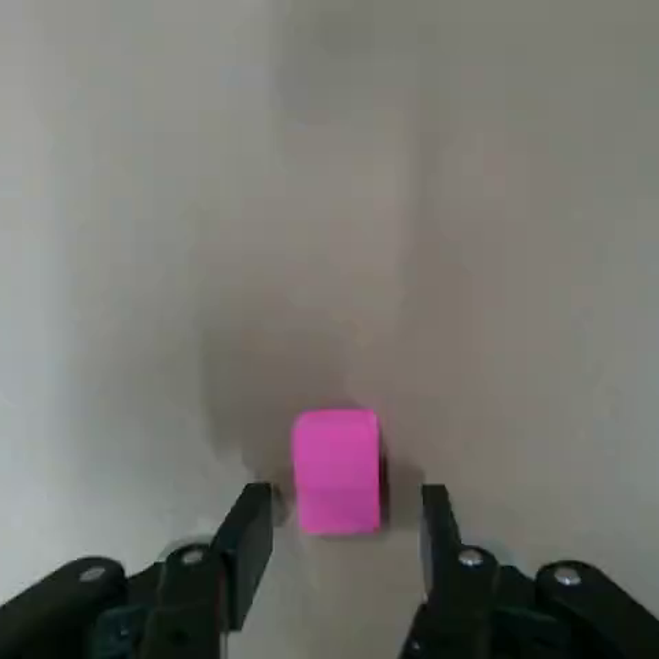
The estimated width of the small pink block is 0.9 in.
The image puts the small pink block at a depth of 5.7 in.
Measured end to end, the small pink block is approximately 1.4 in.
